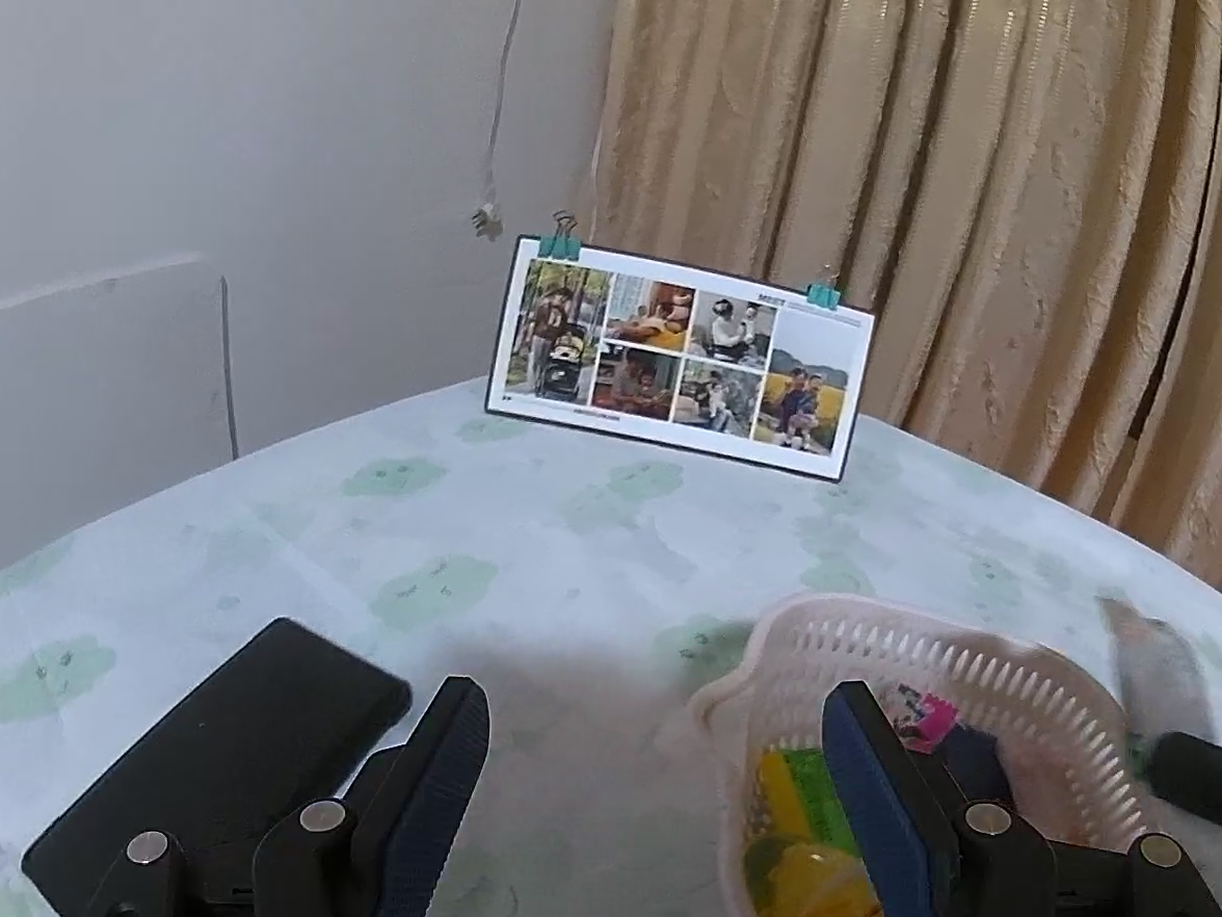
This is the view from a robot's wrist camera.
[INFO] the photo card seen at 682,359 maximum length: 289 millimetres
[INFO] the photo card seen at 682,359 - width: 141 millimetres
[INFO] the flat black slab seen at 224,764 distance to camera: 177 millimetres
[INFO] distant one of the pink slotted basket seen at 941,671, the photo card seen at 682,359: The photo card
